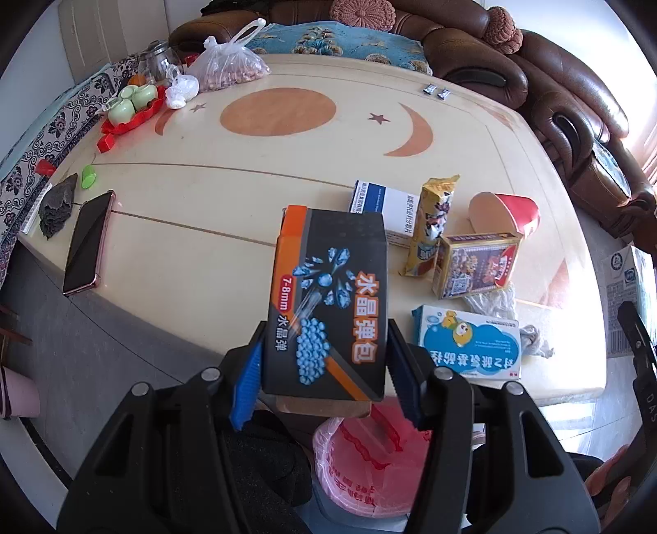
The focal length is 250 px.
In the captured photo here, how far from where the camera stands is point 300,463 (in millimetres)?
261

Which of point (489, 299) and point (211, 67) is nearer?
point (489, 299)

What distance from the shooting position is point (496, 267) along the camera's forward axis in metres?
0.209

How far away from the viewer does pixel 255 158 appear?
1.035 feet

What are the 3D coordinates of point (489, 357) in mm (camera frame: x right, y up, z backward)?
(142, -83, -179)

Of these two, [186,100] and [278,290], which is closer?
[278,290]

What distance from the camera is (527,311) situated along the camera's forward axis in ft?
0.762

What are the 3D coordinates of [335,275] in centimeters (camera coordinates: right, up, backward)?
(0.3, -0.5, -10.7)

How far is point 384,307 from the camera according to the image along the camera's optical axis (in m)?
0.104

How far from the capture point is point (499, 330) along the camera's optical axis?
19.3 centimetres

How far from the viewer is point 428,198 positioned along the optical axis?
0.187 m

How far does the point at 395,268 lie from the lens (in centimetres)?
24.9

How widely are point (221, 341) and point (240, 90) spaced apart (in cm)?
50.8

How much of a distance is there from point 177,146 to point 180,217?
0.172m

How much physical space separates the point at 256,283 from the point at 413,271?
152mm

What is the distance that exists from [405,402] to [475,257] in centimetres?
17.1

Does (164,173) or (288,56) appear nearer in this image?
(164,173)

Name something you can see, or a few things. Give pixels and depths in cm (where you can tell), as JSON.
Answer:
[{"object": "blue-white medicine box", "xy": [386, 206], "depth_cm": 25.8}, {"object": "pink trash bag", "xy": [366, 468], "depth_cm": 43.6}, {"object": "gold box", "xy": [476, 267], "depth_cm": 20.6}, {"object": "table", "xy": [205, 197], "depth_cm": 28.1}, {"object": "light blue box", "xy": [472, 341], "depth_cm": 18.9}, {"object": "dark cloth", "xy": [56, 210]}]
